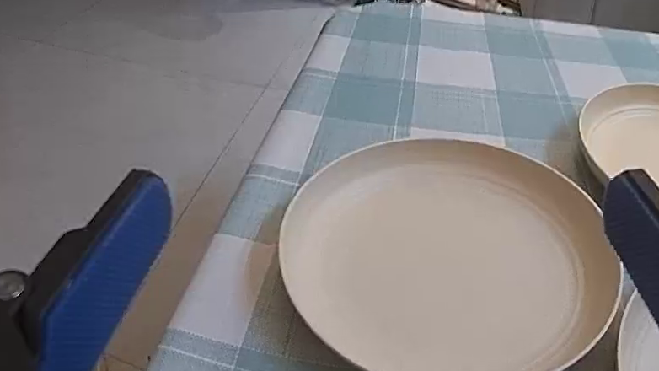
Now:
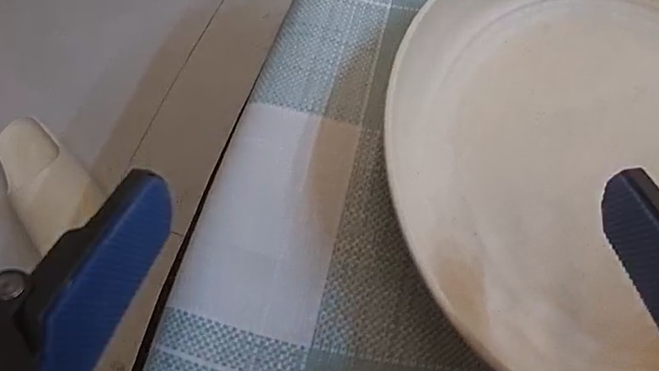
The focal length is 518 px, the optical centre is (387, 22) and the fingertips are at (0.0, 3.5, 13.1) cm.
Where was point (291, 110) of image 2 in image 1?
[237, 237]
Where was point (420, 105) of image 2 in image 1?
[302, 234]
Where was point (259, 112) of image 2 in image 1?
[220, 237]
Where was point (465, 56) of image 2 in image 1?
[333, 207]
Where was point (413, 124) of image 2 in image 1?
[297, 239]
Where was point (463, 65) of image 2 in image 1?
[331, 212]
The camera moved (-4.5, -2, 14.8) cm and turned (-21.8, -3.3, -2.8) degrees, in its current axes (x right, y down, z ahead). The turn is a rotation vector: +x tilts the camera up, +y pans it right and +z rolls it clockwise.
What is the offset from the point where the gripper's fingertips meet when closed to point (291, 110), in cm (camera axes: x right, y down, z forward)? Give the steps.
Same point in image 1: (237, 237)
Lens distortion: too large to triangulate
Estimated depth ≈ 17.3 cm
Right of the camera = (x - centre x) * depth / focal length = (291 - 387) * 17.3 / 518 = -3.2 cm
Down from the camera = (y - centre y) * depth / focal length = (110 - 22) * 17.3 / 518 = 2.9 cm
Offset = (right, down, depth) - fingertips = (-3.2, 2.9, 17.3) - (0.0, 3.5, 13.1) = (-3.2, -0.6, 4.2) cm
Would closing now pinch that exact spot? no
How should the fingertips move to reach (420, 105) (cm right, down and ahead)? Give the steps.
Same point in image 1: (302, 234)
Lens distortion: too large to triangulate
Estimated depth ≈ 15.9 cm
Right of the camera = (x - centre x) * depth / focal length = (420 - 387) * 15.9 / 518 = 1.0 cm
Down from the camera = (y - centre y) * depth / focal length = (105 - 22) * 15.9 / 518 = 2.5 cm
Offset = (right, down, depth) - fingertips = (1.0, 2.5, 15.9) - (0.0, 3.5, 13.1) = (1.0, -1.0, 2.8) cm
Would closing now pinch that exact spot? no
